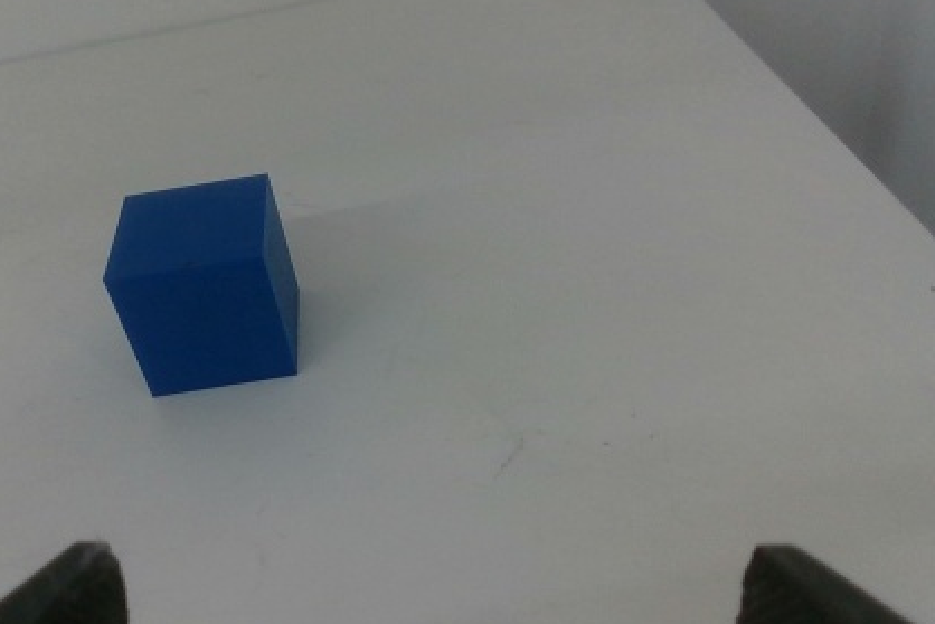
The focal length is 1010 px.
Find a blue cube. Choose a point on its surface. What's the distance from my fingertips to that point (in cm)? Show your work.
Where the fingertips would meet: pixel (427, 620), depth ≈ 11.9 cm
Blue cube: pixel (202, 287), depth ≈ 31.5 cm
Forward = object depth - fingertip depth = 31.5 - 11.9 = 19.6 cm
Right of the fingertips ≈ -5.8 cm
Down from the fingertips ≈ -5.1 cm
Straight-line distance = √(forward² + right² + down²) = √(19.6² + (-5.8)² + (-5.1)²) = 21.1 cm
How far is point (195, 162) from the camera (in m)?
0.476
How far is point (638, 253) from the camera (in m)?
0.366
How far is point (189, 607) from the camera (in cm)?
27.6
